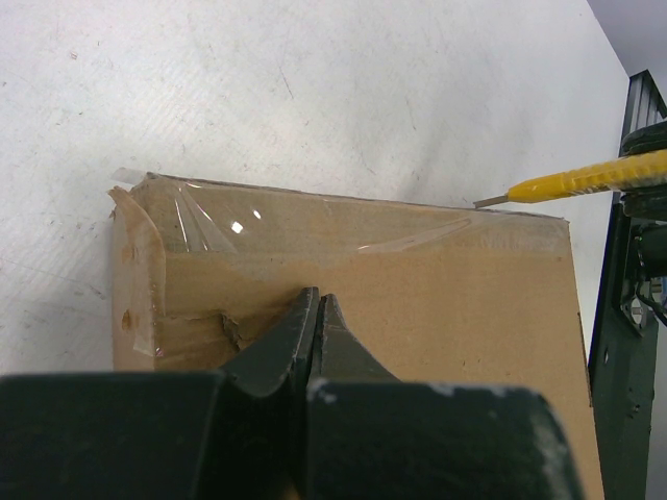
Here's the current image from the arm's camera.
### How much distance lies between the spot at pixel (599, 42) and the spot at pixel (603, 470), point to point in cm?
50.9

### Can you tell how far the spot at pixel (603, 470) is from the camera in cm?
38.4

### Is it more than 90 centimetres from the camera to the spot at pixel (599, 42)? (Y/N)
N

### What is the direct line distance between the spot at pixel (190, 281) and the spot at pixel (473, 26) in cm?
34.7

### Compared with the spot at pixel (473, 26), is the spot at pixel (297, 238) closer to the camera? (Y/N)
Y

